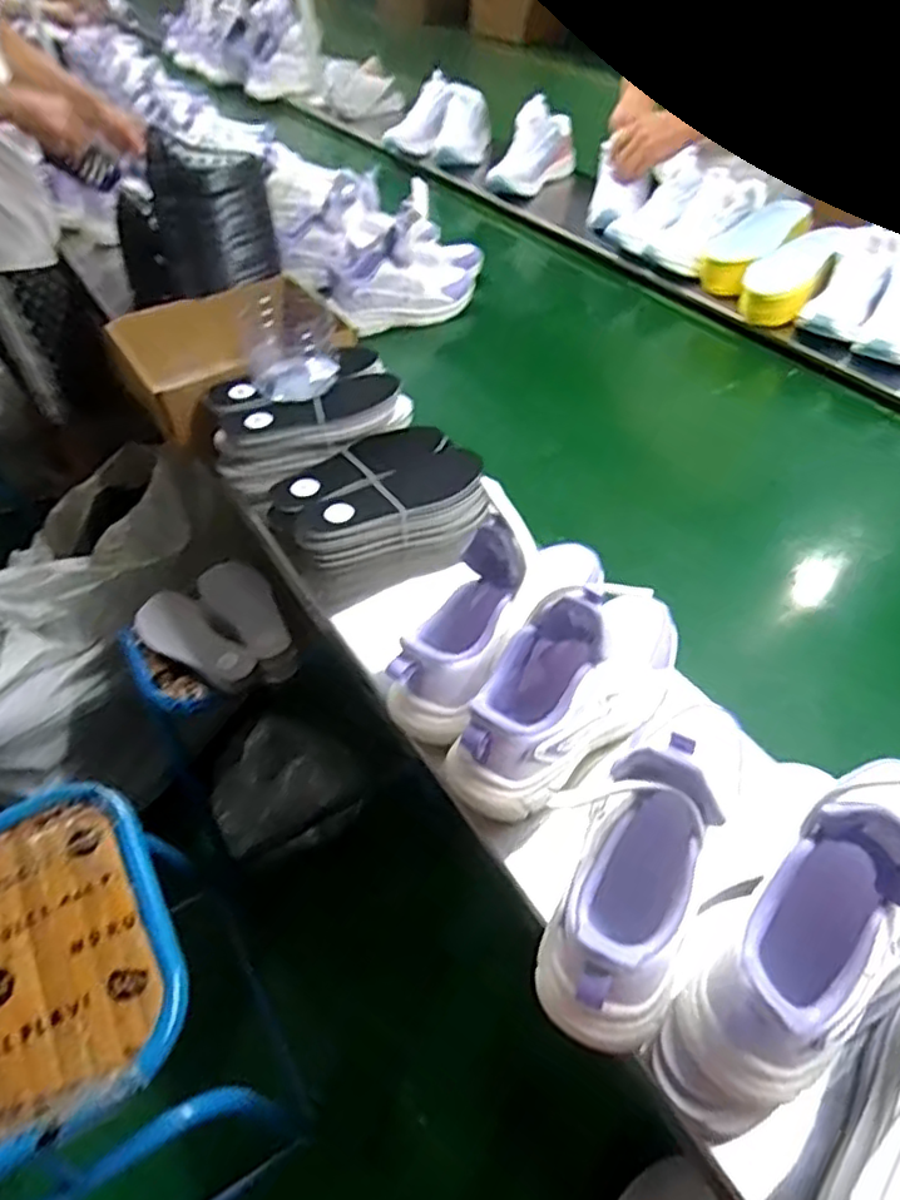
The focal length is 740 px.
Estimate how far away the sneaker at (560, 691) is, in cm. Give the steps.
Edge pixels: (657, 599), (458, 797)
Physical size across the line of sight ≈ 22.3 cm
Size in the image = √((657 - 458)² + (797 - 599)²) = 281 px
Depth = focal length × physical size / size in the image = 740 × 22.3 / 281 = 58.7 cm
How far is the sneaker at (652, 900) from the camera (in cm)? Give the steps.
Edge pixels: (704, 703), (593, 1050)
Physical size across the line of sight ≈ 22.6 cm
Size in the image = √((704 - 593)² + (1050 - 703)²) = 364 px
Depth = focal length × physical size / size in the image = 740 × 22.6 / 364 = 45.9 cm
